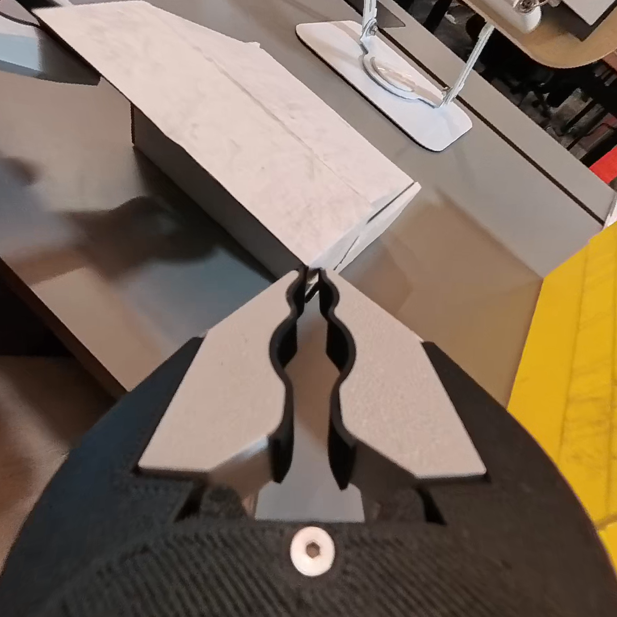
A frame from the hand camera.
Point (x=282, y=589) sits 1.8in from the camera.
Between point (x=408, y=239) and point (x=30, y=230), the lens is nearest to point (x=30, y=230).
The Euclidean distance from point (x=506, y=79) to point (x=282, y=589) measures 102.1in.
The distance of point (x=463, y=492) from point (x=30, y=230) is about 8.4in.
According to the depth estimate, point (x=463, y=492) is 2.4in from the camera.
